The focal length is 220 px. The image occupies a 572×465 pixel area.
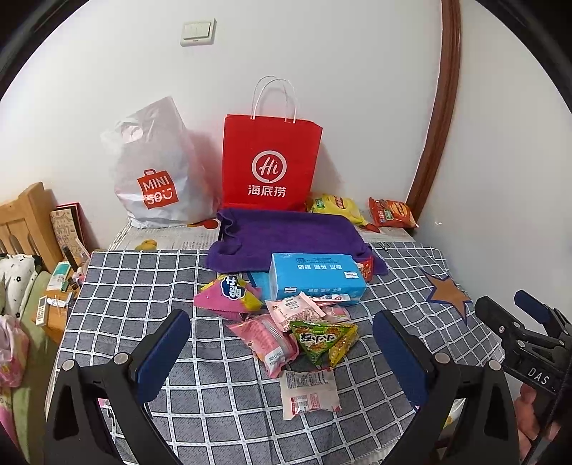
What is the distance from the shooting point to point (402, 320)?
0.362m

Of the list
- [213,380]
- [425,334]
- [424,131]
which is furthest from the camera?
[424,131]

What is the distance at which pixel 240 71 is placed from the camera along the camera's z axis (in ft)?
1.394

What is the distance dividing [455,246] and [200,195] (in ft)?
2.612

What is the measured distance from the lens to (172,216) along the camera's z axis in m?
0.499

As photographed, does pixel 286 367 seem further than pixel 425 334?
No

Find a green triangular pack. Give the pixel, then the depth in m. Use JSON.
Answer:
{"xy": [324, 342], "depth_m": 0.264}

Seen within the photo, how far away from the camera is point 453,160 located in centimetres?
54.2

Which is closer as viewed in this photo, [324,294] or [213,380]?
[213,380]

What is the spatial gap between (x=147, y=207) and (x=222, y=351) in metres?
0.395

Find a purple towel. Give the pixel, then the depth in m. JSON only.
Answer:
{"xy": [286, 236], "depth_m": 0.538}

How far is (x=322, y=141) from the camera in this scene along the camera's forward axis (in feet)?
1.937

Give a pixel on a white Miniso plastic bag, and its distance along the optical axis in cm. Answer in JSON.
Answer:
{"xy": [157, 175], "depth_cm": 42.4}

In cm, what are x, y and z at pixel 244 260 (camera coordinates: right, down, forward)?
(-6.9, 2.2, 39.8)

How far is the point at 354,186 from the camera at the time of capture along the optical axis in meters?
0.701

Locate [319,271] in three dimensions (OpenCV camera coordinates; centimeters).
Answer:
(6.2, 3.7, 36.1)

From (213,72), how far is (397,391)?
0.771 m

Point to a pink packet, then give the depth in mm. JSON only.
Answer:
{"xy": [266, 342], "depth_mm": 257}

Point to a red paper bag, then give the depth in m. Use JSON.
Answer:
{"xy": [272, 161], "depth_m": 0.502}

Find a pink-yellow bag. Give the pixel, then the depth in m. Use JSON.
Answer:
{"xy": [229, 295], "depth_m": 0.295}

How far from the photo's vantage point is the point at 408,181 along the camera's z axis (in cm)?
71.5

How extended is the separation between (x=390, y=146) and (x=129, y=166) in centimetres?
76.8

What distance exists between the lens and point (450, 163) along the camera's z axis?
0.557 metres
